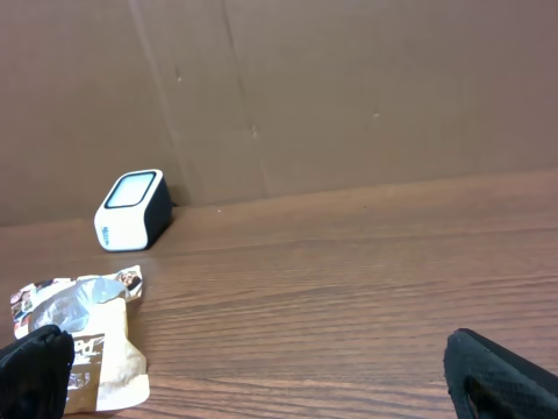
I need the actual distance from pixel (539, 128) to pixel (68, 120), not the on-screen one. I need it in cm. I'd say 76.6cm.
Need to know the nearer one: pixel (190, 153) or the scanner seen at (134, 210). The scanner seen at (134, 210) is closer to the camera.
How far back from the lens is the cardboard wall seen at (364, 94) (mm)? Around 558mm.
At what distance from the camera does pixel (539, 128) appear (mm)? The depth is 537mm.
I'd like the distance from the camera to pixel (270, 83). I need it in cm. 57.5cm, roughly.
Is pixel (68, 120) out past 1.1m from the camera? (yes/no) no
